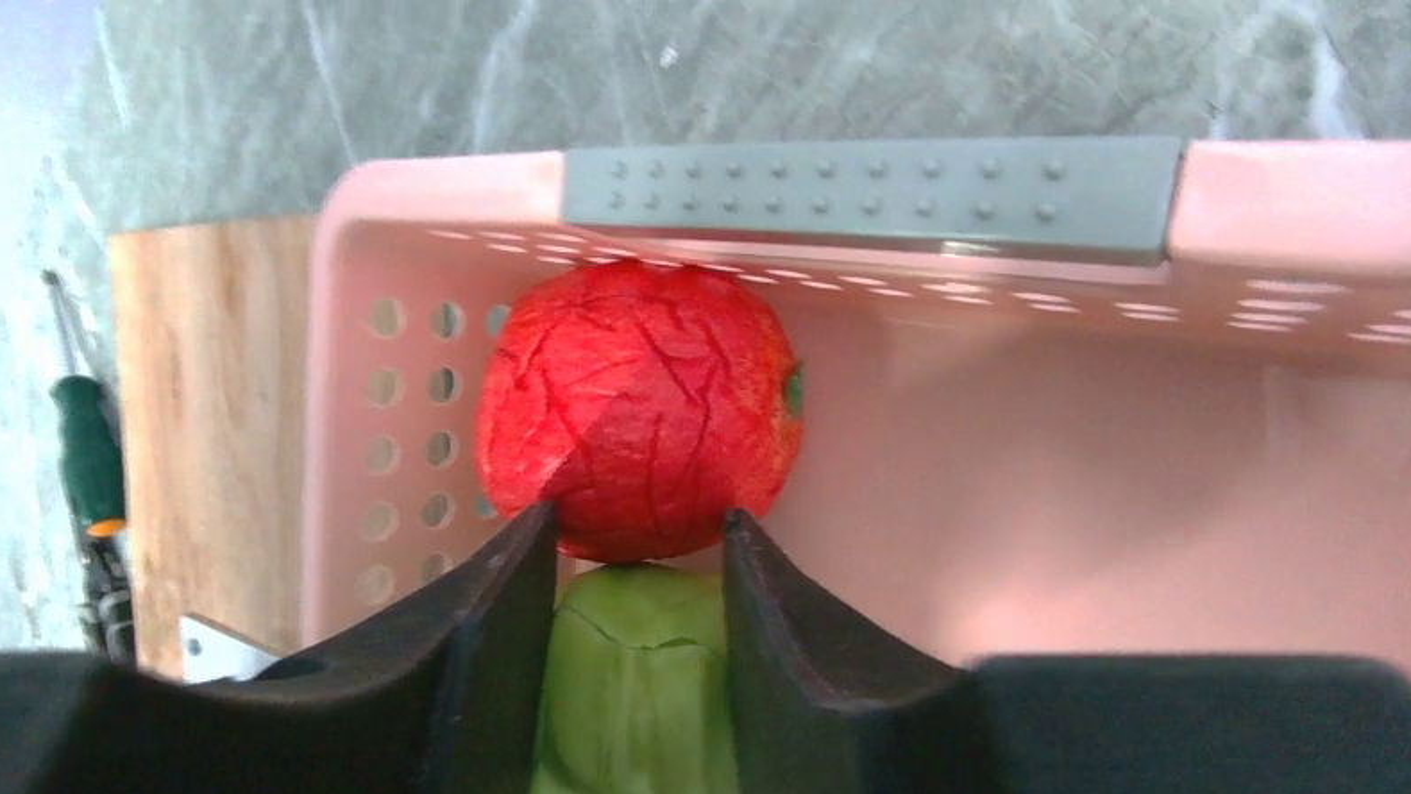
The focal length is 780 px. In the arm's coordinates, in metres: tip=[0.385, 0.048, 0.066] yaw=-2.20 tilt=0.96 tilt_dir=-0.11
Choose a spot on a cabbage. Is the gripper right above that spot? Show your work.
Cabbage: pixel (635, 769)
Going straight down, the gripper lands at: (638, 523)
Error right in the picture ≈ 0.023 m
Error up in the picture ≈ -0.029 m
Picture right, in the arm's axes = (cos(yaw), sin(yaw)) = (cos(-2.20), sin(-2.20)) = (-0.589, -0.808)
Picture up, in the arm's axes = (-sin(yaw), cos(yaw)) = (0.808, -0.589)
Move = error right * picture right + error up * picture up = 0.023 * (-0.589, -0.808) + (-0.029) * (0.808, -0.589) = (-0.037, -0.002) m
Goal = tip + move = (0.385, 0.048) + (-0.037, -0.002) = (0.348, 0.046) m
Length of the move = sqrt((-0.037)^2 + (-0.002)^2) = 0.037 m
Lined up (within 0.02 m)? 0.037 >= 0.02, so no
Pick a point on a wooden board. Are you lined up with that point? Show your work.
Wooden board: pixel (210, 278)
Going straight down, the gripper lands at: (638, 523)
Error right in the picture ≈ -0.244 m
Error up in the picture ≈ 0.066 m
Picture right, in the arm's axes = (cos(yaw), sin(yaw)) = (cos(-2.20), sin(-2.20)) = (-0.589, -0.808)
Picture up, in the arm's axes = (-sin(yaw), cos(yaw)) = (0.808, -0.589)
Move = error right * picture right + error up * picture up = -0.244 * (-0.589, -0.808) + 0.066 * (0.808, -0.589) = (0.197, 0.158) m
Goal = tip + move = (0.385, 0.048) + (0.197, 0.158) = (0.582, 0.206) m
Length of the move = sqrt(0.197^2 + 0.158^2) = 0.253 m
Lined up (within 0.02 m)? 0.253 >= 0.02, so no
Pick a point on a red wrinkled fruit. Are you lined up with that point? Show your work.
Red wrinkled fruit: pixel (641, 397)
Going straight down, the gripper lands at: (638, 523)
Error right in the picture ≈ 0.008 m
Error up in the picture ≈ 0.024 m
Picture right, in the arm's axes = (cos(yaw), sin(yaw)) = (cos(-2.20), sin(-2.20)) = (-0.589, -0.808)
Picture up, in the arm's axes = (-sin(yaw), cos(yaw)) = (0.808, -0.589)
Move = error right * picture right + error up * picture up = 0.008 * (-0.589, -0.808) + 0.024 * (0.808, -0.589) = (0.015, -0.021) m
Goal = tip + move = (0.385, 0.048) + (0.015, -0.021) = (0.400, 0.027) m
Length of the move = sqrt(0.015^2 + (-0.021)^2) = 0.026 m
Lined up (within 0.02 m)? 0.026 >= 0.02, so no
